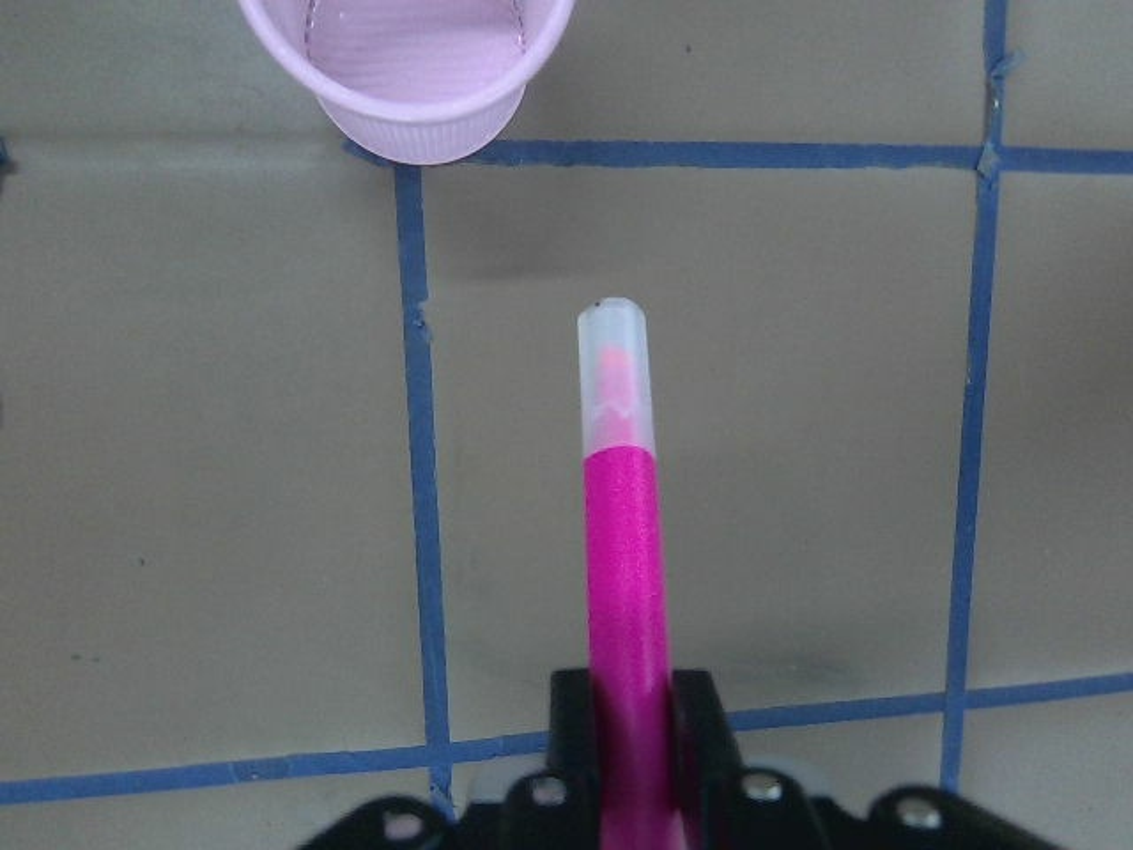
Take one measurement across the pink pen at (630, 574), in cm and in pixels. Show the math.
Actual size: about 1.4 cm
Endpoints: (588, 577), (662, 572)
Size in pixels = sqrt((662 - 588)^2 + (577 - 572)^2) = 74 px
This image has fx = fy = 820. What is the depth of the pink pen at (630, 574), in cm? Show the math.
Depth = focal length * actual size / size in pixels = 820 * 1.4 / 74 = 15.5 cm
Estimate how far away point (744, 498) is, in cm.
35.3
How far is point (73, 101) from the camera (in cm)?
29.0
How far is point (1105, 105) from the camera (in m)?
0.347
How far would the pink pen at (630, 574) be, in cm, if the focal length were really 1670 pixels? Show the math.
Depth = focal length * actual size / size in pixels = 1670 * 1.4 / 74 = 31.6 cm
